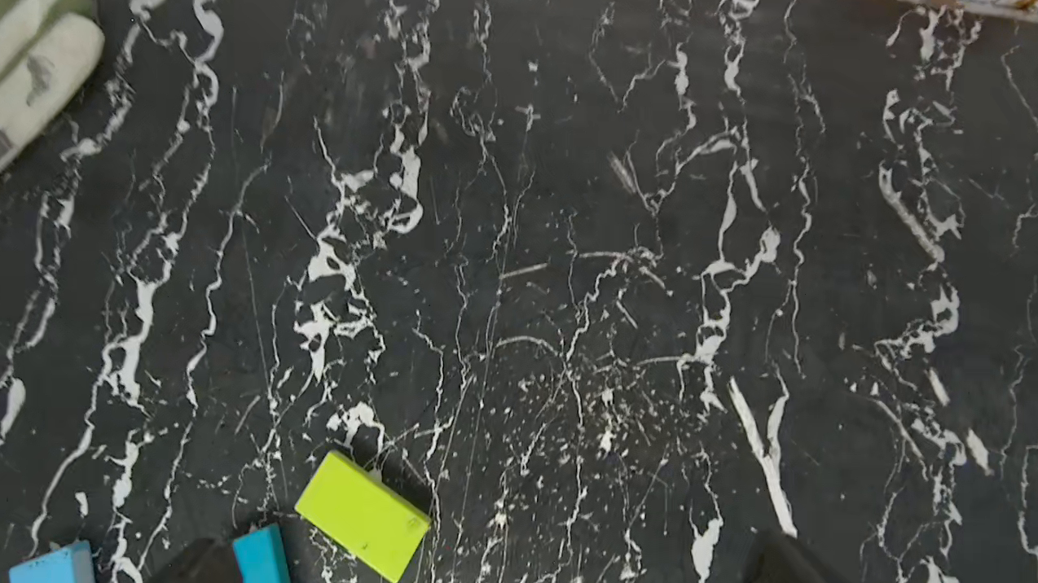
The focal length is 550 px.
(1) how long the lime green block seen at (366, 517) in real life
(in m) Reply in plain English.
Solution: From one end to the other, the lime green block seen at (366, 517) is roughly 0.060 m.
(2) Camera-to-blue block seen at (50, 581) range in m? Reply in plain English.
Solution: The range from the camera to the blue block seen at (50, 581) is 0.253 m.
(3) What depth does the camera see the lime green block seen at (366, 517) at in m? Reply in plain English.
Solution: The image puts the lime green block seen at (366, 517) at a depth of 0.266 m.
